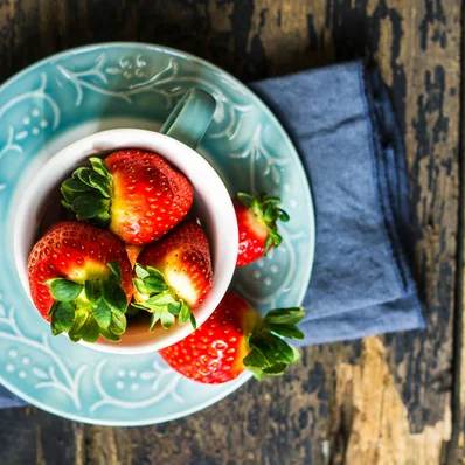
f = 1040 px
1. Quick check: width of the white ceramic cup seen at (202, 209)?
8.1 cm
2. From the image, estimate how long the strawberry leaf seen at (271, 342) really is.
3.0 cm
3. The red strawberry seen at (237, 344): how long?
5.4 cm
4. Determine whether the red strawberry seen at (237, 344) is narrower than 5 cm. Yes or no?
Yes
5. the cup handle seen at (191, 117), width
1.5 cm
